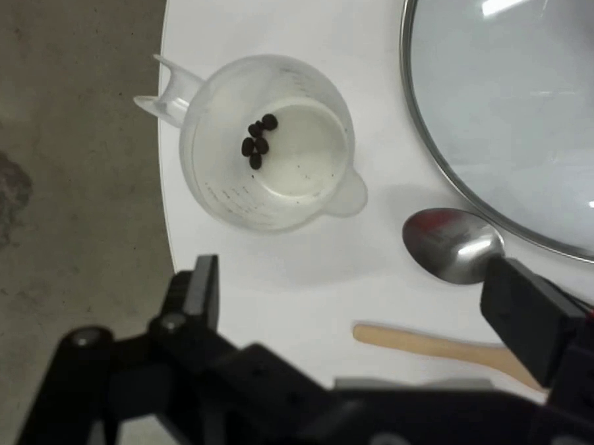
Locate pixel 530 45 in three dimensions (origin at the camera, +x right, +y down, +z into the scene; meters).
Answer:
(0.127, -0.097, 0.275)

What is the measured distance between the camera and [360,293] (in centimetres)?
31.7

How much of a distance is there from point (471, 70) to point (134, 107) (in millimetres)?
968

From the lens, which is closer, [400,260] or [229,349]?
[229,349]

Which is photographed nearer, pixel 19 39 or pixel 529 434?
pixel 529 434

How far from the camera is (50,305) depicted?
121.6 centimetres

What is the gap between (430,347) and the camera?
311 mm

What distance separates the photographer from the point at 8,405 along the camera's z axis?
1287 millimetres

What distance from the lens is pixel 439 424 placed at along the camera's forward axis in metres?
0.090

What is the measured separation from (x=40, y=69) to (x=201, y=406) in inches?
50.35

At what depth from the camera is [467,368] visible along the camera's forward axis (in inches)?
12.18

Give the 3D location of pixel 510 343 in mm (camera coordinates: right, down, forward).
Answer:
(63, 36, 149)

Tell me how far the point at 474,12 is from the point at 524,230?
4.95 inches

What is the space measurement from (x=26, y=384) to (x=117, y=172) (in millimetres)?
652

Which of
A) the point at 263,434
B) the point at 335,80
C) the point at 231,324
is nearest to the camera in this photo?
the point at 263,434

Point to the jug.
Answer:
[231,171]

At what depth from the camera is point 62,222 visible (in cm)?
117.8

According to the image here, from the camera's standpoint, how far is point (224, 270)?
1.103 ft
